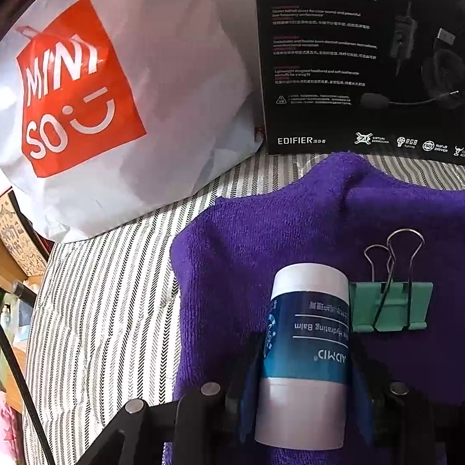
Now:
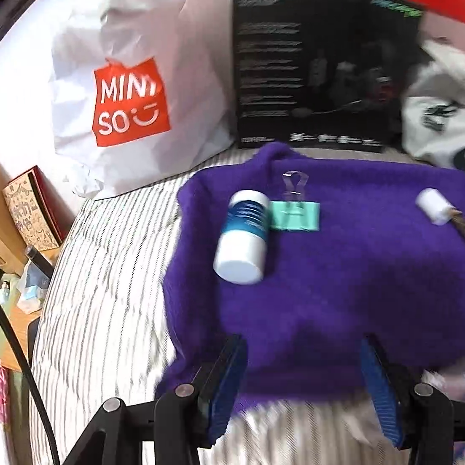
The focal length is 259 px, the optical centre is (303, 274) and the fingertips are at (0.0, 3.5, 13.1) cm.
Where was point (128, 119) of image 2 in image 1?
[63, 127]
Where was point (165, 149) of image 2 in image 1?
[141, 167]
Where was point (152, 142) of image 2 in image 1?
[116, 160]
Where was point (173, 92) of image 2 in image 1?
[134, 57]
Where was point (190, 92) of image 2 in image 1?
[176, 56]
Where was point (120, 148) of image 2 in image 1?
[67, 177]
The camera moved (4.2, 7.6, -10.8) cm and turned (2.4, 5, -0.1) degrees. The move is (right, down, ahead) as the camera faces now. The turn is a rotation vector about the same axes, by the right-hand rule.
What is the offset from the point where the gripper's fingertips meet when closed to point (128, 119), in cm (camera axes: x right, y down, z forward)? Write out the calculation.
In image 1: (63, 127)
Lens distortion: too large to triangulate
Estimated depth ≈ 16.8 cm
Right of the camera ≈ -16.3 cm
Down from the camera ≈ -14.5 cm
From the fingertips = (right, down, depth) - fingertips = (-16.3, -14.5, 16.8) - (0.0, 3.5, 13.1) = (-16.3, -18.0, 3.7) cm
Between the fingers? no
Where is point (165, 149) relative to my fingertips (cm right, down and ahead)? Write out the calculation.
In image 1: (141, 167)
Lens distortion: too large to triangulate
Estimated depth ≈ 22.7 cm
Right of the camera ≈ -15.0 cm
Down from the camera ≈ -13.4 cm
From the fingertips = (right, down, depth) - fingertips = (-15.0, -13.4, 22.7) - (0.0, 3.5, 13.1) = (-15.0, -16.9, 9.6) cm
Between the fingers? no
